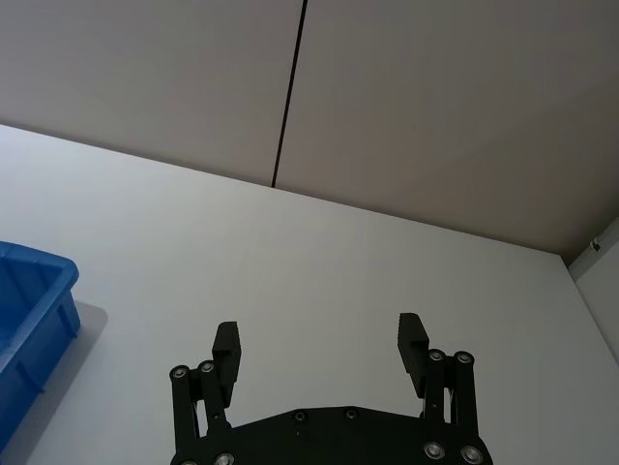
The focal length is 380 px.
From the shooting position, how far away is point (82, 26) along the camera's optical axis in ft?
1.357

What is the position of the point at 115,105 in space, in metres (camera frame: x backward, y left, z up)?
(-0.471, 0.239, 0.159)

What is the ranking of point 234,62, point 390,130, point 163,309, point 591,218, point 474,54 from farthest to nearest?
point 591,218 → point 390,130 → point 234,62 → point 474,54 → point 163,309

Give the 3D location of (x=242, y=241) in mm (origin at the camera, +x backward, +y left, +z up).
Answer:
(-432, 74, -10)

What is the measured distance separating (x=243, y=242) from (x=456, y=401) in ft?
1.086

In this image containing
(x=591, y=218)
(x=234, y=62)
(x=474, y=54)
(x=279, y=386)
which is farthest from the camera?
(x=591, y=218)

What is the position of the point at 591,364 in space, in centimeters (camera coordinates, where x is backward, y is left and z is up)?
(-40.2, -30.2, -14.0)

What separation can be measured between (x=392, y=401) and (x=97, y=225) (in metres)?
0.346

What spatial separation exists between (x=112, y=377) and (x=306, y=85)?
0.343 metres

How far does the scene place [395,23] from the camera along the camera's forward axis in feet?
1.230

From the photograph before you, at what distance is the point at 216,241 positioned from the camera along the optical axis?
424mm

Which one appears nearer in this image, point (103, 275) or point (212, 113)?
point (103, 275)

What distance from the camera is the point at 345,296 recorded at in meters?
0.404

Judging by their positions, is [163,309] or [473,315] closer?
[163,309]

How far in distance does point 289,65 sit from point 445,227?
300mm

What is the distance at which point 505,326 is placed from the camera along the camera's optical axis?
1.367 feet

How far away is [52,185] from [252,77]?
261 mm

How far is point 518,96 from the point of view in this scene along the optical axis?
1.329 ft

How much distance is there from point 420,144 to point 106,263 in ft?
1.214

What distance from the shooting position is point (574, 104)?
402 mm

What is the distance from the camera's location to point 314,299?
15.48 inches

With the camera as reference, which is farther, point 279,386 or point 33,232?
point 33,232

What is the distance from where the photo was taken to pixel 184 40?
0.410 m
